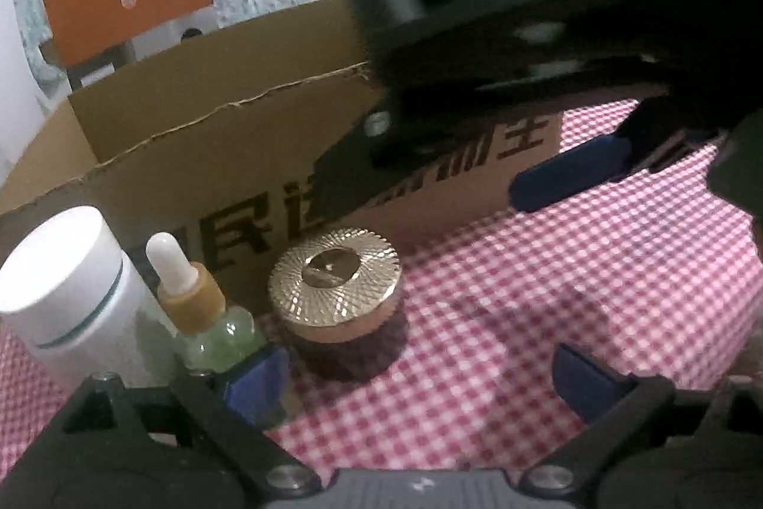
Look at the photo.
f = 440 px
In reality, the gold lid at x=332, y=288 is 54 mm wide.
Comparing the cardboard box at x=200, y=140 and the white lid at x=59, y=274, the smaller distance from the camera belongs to the white lid.
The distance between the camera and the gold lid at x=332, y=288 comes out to 172 mm.
